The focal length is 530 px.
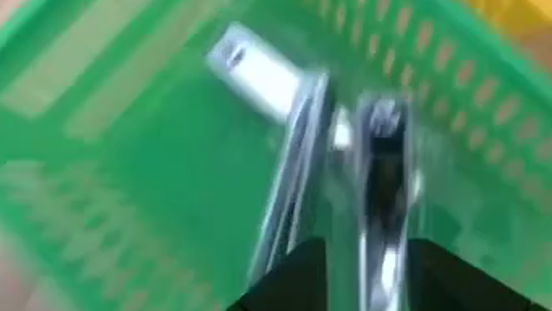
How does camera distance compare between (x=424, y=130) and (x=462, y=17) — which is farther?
(x=424, y=130)

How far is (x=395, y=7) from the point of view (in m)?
0.131

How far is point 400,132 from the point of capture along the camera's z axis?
14.4 cm

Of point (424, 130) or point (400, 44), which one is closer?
point (400, 44)

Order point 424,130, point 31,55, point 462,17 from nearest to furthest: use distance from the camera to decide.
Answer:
point 462,17 < point 31,55 < point 424,130

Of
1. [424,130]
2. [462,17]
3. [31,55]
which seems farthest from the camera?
[424,130]

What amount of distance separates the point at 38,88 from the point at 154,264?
0.058m

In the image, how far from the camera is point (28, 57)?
140 millimetres

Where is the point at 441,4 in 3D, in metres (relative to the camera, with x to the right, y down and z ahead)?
(0.037, -0.034, 0.115)

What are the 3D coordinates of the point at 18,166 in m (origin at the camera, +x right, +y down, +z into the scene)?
(-0.070, 0.003, 0.148)

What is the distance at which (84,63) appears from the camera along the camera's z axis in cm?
15.3

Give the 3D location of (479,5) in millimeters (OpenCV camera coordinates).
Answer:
(56, -41, 141)

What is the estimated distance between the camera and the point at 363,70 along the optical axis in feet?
0.552

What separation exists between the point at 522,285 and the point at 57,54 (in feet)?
0.469

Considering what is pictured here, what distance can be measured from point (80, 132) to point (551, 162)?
0.138m

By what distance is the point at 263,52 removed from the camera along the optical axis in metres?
0.164

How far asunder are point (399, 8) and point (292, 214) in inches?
2.50

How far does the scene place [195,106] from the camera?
0.179m

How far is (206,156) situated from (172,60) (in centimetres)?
3.3

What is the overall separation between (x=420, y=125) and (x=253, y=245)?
0.066m

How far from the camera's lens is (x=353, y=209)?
0.531ft

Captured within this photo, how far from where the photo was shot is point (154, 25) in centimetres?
16.1

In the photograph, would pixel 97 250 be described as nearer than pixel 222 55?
Yes
